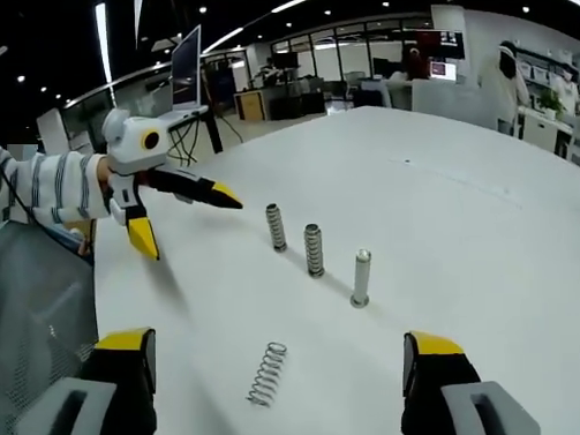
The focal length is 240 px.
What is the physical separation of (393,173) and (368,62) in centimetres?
545.4

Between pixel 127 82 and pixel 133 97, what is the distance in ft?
1.518

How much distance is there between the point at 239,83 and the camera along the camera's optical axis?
18.183 ft

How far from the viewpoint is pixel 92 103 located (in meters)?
3.968

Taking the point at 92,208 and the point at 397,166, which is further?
the point at 397,166

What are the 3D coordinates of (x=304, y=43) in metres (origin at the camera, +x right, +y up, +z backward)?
(0.440, 4.297, -4.921)

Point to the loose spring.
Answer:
[268,374]

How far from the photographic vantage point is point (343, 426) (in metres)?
0.118

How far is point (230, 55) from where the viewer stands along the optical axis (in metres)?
5.201

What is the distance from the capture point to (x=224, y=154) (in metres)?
0.688

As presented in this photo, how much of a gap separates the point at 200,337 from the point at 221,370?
0.141 ft

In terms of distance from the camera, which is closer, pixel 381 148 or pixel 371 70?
pixel 381 148

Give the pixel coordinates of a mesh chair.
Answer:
(13, 328)

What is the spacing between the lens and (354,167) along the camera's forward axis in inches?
17.99

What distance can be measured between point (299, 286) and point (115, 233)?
0.385 metres

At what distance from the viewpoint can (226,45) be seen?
506.9 centimetres

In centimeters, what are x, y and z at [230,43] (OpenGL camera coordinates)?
(-145.9, 455.2, -504.3)

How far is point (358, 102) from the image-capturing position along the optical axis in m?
4.146

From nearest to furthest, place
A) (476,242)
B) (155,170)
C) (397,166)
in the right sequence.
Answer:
(476,242), (155,170), (397,166)
